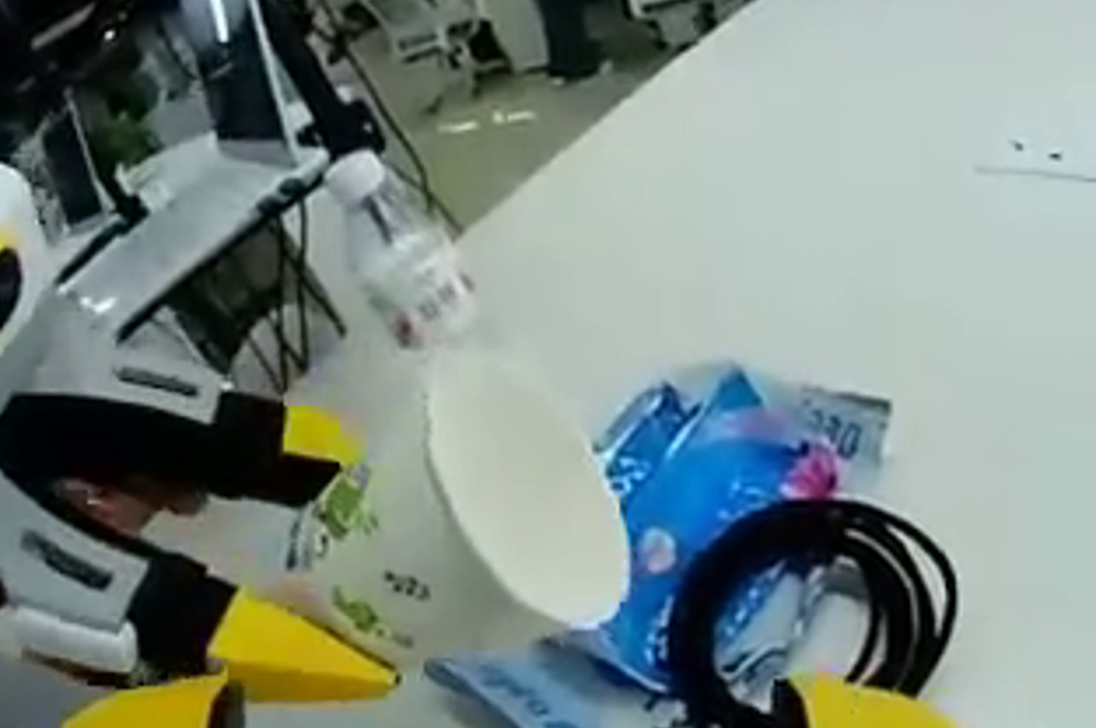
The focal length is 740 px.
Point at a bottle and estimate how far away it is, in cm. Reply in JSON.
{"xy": [407, 271], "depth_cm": 41.0}
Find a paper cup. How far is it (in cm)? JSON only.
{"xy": [470, 537], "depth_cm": 14.7}
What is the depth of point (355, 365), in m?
0.61
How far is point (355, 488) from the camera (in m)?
0.17
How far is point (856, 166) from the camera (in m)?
0.51
